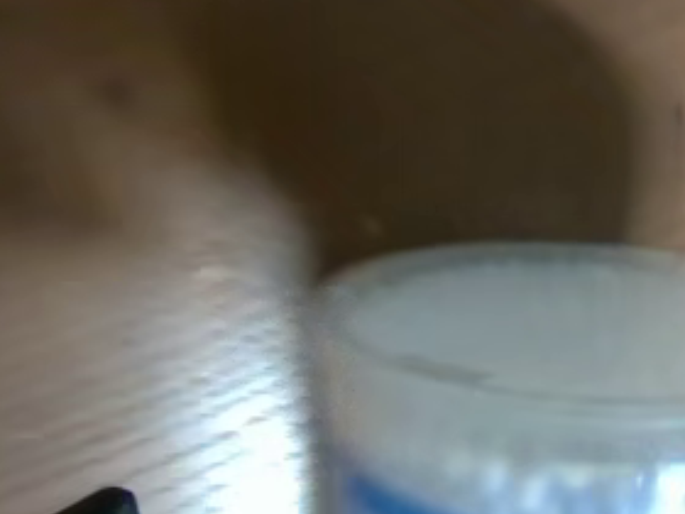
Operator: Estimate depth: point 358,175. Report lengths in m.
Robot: about 0.157 meters
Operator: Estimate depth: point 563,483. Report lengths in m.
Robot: about 0.110 meters
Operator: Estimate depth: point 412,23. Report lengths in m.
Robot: about 0.152 meters
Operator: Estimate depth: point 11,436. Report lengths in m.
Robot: about 0.160 meters
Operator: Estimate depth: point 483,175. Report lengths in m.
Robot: about 0.159 meters
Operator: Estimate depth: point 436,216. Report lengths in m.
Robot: about 0.160 meters
